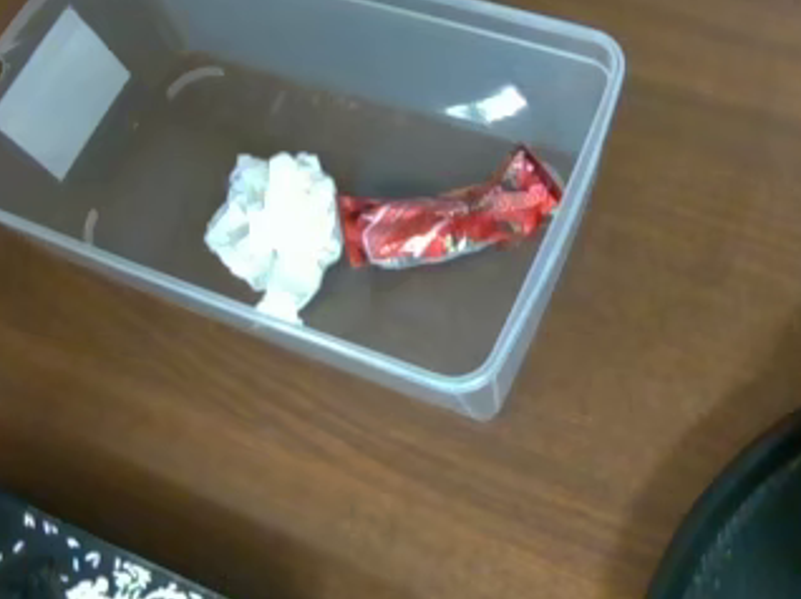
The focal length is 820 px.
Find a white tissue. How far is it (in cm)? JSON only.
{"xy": [273, 237], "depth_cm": 43.3}
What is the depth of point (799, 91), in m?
0.47
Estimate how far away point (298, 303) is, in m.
0.44
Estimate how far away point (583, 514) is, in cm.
39.5
